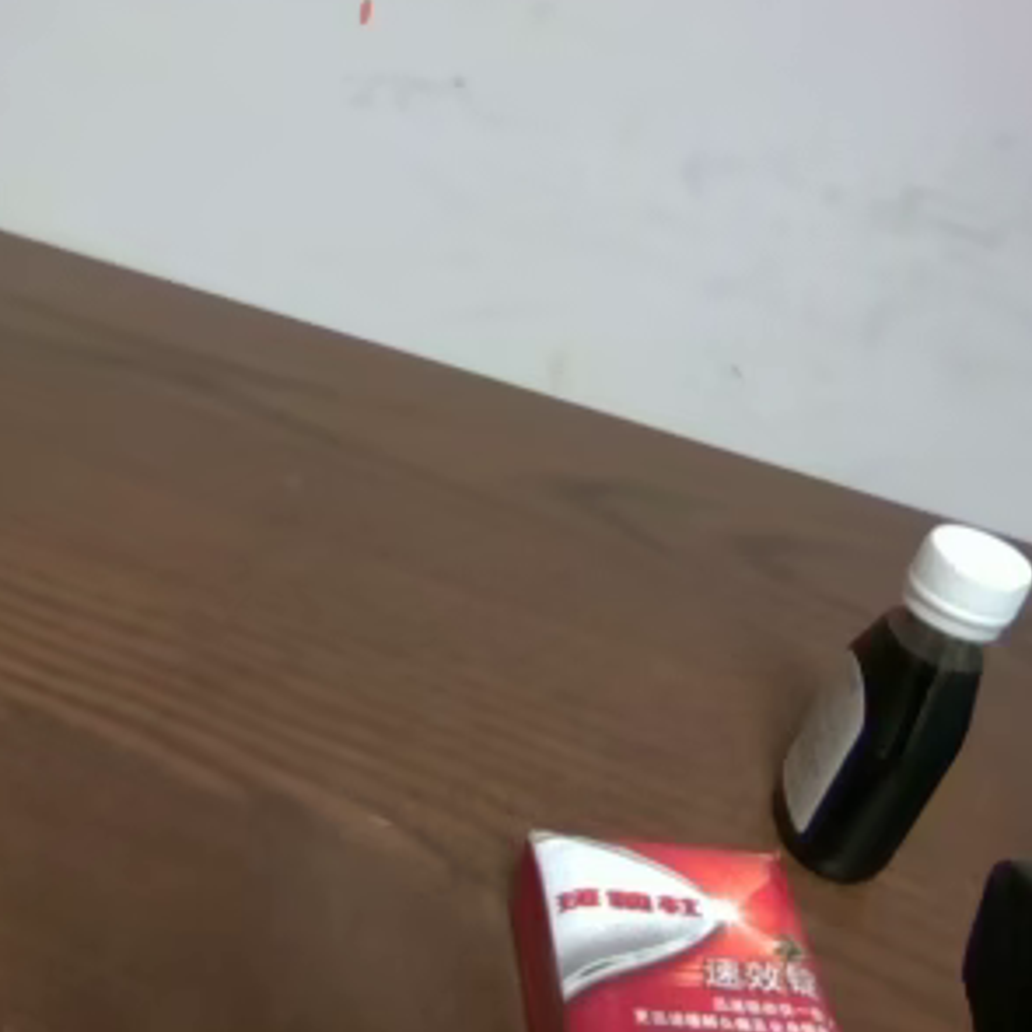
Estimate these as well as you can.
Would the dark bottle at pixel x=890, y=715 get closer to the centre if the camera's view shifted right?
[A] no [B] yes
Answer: B
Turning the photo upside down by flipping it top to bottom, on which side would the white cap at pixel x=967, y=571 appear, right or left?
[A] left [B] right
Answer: B
